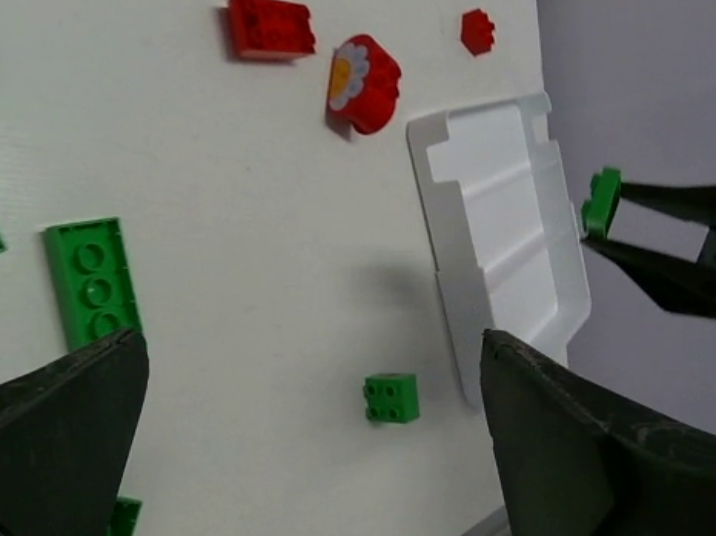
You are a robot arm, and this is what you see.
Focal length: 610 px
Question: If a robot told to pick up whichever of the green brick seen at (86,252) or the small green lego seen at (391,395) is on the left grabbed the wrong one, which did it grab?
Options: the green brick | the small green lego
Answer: the small green lego

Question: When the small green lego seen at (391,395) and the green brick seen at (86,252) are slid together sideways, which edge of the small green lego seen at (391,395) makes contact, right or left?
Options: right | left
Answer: left

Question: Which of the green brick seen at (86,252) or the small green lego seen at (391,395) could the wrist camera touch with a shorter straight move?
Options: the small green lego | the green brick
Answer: the green brick

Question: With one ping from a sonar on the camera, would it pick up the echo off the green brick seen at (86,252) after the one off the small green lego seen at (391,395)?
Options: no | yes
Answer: no

